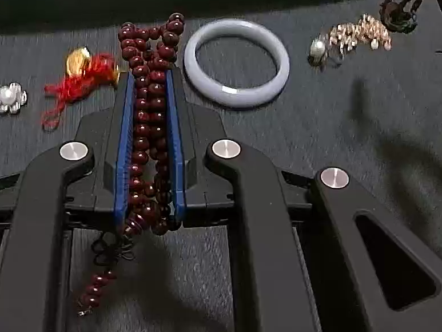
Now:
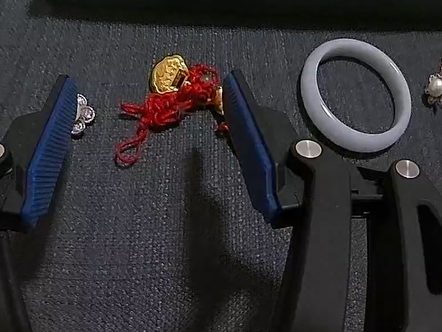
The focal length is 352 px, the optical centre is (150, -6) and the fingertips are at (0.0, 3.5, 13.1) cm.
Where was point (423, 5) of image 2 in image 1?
out of view
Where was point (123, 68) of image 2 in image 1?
[47, 64]
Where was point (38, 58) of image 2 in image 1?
out of view
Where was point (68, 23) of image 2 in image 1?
[6, 37]
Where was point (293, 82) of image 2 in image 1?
[179, 60]
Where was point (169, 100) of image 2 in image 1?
[77, 80]
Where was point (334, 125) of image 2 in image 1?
[215, 88]
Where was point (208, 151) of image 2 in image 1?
[109, 113]
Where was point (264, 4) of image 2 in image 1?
[155, 2]
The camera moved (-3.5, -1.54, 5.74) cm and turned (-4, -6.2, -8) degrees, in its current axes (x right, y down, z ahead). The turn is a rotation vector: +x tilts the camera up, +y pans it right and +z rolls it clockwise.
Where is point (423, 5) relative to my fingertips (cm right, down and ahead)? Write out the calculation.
Same point in image 1: out of view, so can't triangulate
Estimated depth ≈ 19.0 cm
Right of the camera ≈ 19.1 cm
Down from the camera ≈ 0.7 cm
From the fingertips = (right, down, depth) - fingertips = (19.1, 0.7, 19.0) - (0.0, 3.5, 13.1) = (19.1, -2.8, 5.9) cm
Between the fingers? no
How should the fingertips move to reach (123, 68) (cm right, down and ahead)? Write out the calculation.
Same point in image 1: (47, 64)
Lens distortion: too large to triangulate
Estimated depth ≈ 17.2 cm
Right of the camera = (x - centre x) · depth / focal length = (123 - 150) · 17.2 / 352 = -1.3 cm
Down from the camera = (y - centre y) · depth / focal length = (68 - (-6)) · 17.2 / 352 = 3.6 cm
From the fingertips = (right, down, depth) - fingertips = (-1.3, 3.6, 17.2) - (0.0, 3.5, 13.1) = (-1.3, 0.1, 4.1) cm
Between the fingers? no
